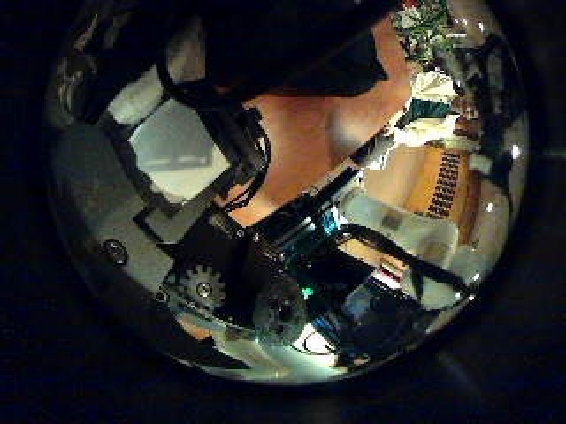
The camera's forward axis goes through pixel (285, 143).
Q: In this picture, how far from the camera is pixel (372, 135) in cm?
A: roughly 28.3 cm
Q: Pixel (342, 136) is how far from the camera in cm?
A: roughly 23.3 cm
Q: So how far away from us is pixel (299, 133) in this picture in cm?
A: roughly 19.2 cm
